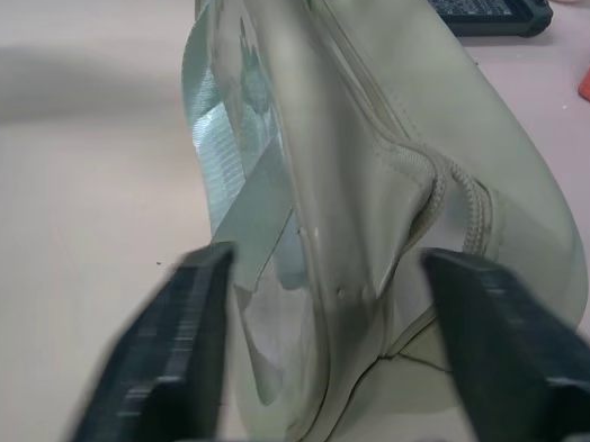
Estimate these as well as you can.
How far is point (166,299) from where the picture was taken? Use centimetres. Reply in plain English.
Its depth is about 7.6 centimetres.
How far off is point (557,3) from whoever took this picture? Use centimetres. Reply in plain English.
It's roughly 53.8 centimetres from the lens.
I want to know how far point (355,99) is from the camera. Use centimetres. Reply in plain English.
Maybe 13.8 centimetres.
farther from camera: point (444,8) or point (230,163)? Reply in plain English.
point (444,8)
does point (209,79) exceed 13 centimetres in distance from the camera
yes
Say the depth of point (78,243). Use centimetres. Reply in plain English.
Close to 25.4 centimetres.
How long would a straight line from point (209,79) to point (557,3) be? Use centimetres. Reply in plain English.
About 51.3 centimetres, straight-line.
